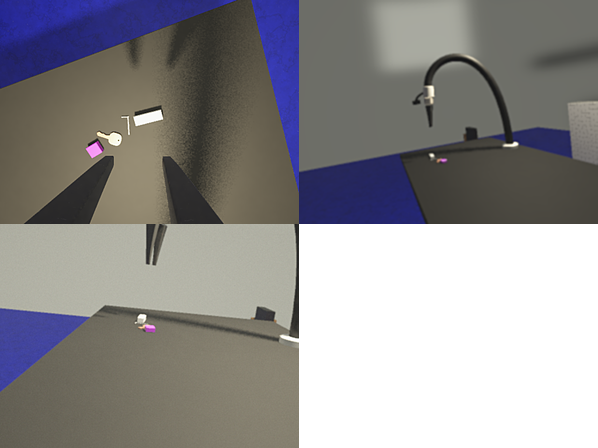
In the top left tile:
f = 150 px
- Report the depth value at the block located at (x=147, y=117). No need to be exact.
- I'd say 30 centimeters.
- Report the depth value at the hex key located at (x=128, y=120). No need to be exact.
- I'd say 31 centimeters.
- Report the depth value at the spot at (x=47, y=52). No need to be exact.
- I'd say 115 centimeters.
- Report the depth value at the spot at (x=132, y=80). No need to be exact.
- I'd say 31 centimeters.
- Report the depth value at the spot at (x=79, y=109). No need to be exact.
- I'd say 32 centimeters.
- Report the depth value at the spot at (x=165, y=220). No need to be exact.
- I'd say 34 centimeters.
